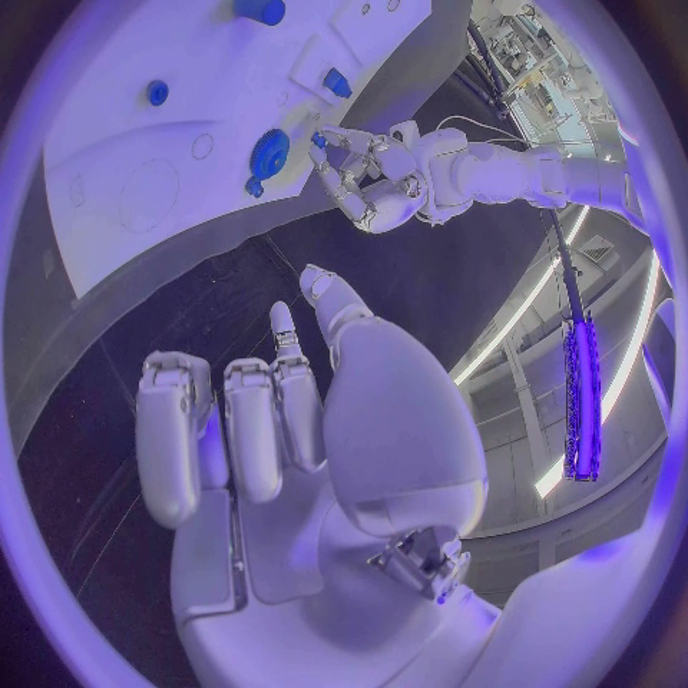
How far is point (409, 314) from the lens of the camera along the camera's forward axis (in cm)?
96.0

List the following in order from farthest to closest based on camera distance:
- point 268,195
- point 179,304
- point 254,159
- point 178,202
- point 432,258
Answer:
1. point 432,258
2. point 179,304
3. point 268,195
4. point 254,159
5. point 178,202

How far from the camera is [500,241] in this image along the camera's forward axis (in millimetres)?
689

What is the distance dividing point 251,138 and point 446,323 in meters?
1.046

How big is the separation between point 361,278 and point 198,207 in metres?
0.802

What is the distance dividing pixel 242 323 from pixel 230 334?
7.3cm

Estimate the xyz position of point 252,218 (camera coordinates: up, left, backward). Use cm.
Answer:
(17.9, 15.0, -30.0)

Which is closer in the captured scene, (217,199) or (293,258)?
(217,199)

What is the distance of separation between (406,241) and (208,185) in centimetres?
83.2

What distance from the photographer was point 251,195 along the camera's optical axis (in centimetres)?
24.8

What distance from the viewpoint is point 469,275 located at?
31.66 inches

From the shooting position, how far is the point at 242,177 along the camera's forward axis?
0.668 feet

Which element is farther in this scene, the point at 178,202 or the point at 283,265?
the point at 283,265

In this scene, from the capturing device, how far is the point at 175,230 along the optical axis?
167mm

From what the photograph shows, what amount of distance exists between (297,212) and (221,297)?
0.505 meters

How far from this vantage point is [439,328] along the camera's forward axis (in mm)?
967

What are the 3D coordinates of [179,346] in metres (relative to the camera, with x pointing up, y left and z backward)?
(-0.008, 0.575, -0.572)

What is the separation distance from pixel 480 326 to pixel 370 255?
27.30 inches

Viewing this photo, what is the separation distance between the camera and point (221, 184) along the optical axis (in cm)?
18.2

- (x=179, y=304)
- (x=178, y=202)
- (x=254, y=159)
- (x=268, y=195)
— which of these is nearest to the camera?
(x=178, y=202)

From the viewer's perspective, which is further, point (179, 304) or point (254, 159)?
point (179, 304)

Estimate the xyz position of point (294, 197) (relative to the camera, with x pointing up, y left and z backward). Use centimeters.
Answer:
(25.3, 9.2, -36.8)

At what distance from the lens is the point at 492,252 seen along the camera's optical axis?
72.2 cm
